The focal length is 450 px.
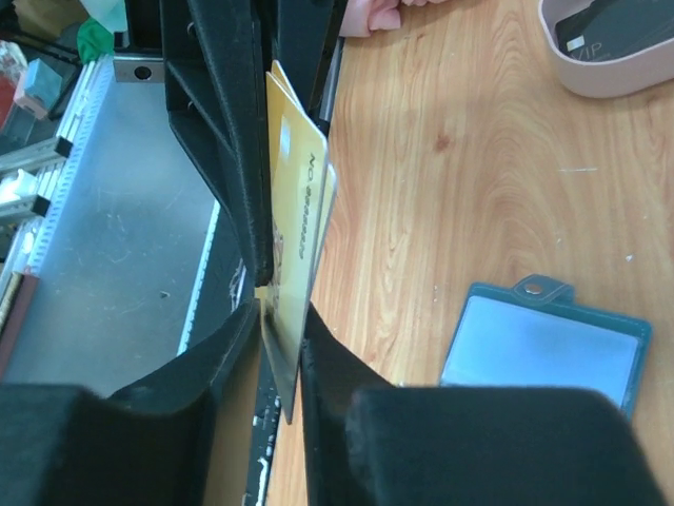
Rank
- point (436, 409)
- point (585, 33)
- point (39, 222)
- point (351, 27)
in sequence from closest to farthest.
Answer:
point (436, 409) → point (585, 33) → point (351, 27) → point (39, 222)

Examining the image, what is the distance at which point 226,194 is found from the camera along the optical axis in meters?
0.15

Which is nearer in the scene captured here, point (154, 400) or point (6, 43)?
point (154, 400)

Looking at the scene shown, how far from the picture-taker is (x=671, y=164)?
304mm

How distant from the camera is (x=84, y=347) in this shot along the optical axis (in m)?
0.51

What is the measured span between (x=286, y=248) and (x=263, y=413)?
0.29 m

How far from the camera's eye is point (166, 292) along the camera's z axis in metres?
0.48

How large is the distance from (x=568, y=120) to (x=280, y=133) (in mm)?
303

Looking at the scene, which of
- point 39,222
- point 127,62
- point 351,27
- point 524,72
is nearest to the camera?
point 127,62

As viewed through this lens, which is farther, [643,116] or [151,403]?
[643,116]

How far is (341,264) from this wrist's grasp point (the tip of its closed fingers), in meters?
0.24

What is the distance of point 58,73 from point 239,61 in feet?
11.92

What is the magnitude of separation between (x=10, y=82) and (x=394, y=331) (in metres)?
3.63

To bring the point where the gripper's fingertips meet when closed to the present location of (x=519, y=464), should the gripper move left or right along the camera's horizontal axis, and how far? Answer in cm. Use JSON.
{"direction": "right", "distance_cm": 3.2}

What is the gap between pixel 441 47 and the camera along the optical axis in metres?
0.43

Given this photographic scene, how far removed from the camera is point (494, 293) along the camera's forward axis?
12.48 inches

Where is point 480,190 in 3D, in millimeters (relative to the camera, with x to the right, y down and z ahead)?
(109, -48, 358)

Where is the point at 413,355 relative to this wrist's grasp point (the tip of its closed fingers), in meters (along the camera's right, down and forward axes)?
(0.074, 0.055, 0.186)

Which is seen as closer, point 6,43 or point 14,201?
point 14,201

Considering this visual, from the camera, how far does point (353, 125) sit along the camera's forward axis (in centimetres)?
44.5

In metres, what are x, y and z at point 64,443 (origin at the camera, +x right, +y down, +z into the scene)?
(-0.022, 0.016, 0.035)

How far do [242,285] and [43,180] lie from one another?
0.52 metres

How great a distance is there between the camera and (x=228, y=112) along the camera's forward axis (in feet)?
0.39

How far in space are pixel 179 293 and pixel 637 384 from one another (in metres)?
0.39

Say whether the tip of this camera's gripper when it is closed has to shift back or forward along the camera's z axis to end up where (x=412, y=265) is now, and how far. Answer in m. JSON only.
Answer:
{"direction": "forward", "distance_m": 0.212}

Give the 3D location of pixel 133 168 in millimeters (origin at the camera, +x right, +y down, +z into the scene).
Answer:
(-282, -118, 601)

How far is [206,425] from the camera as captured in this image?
0.240 ft
